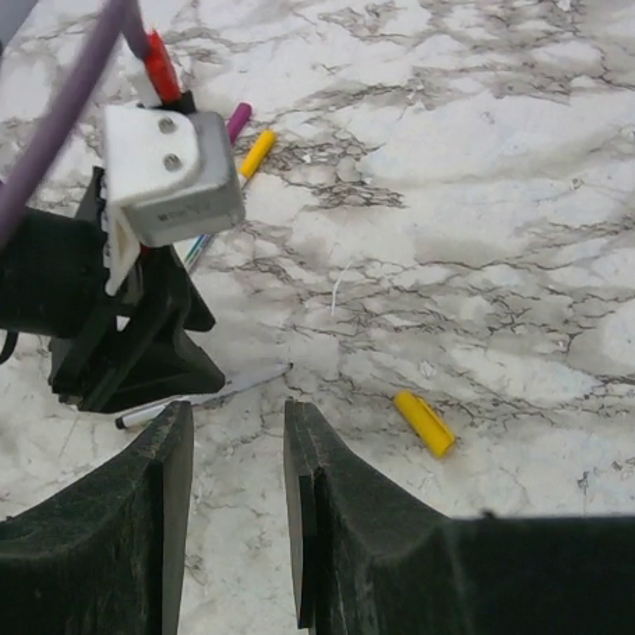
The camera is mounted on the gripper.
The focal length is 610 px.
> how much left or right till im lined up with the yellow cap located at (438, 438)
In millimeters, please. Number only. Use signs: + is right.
+99
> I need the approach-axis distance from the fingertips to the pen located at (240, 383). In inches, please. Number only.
5.9
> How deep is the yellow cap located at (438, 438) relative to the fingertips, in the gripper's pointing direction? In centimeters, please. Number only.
8.3
